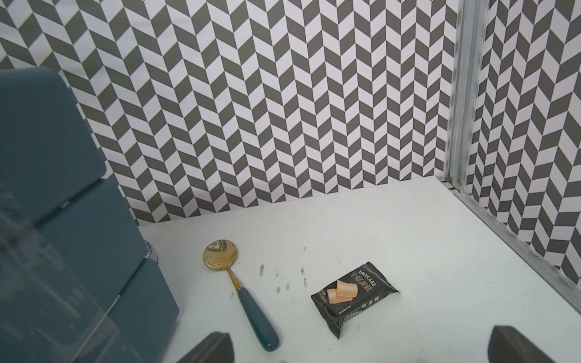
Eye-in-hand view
1. quick check: pixel [474, 215] or pixel [475, 191] closer to cam?
pixel [474, 215]
2. quick check: pixel [136, 350] or the teal handle @ [247, 300] closer to cam?
pixel [136, 350]
3. quick check: pixel [326, 56] or pixel [59, 161] closer to cam?
pixel [59, 161]
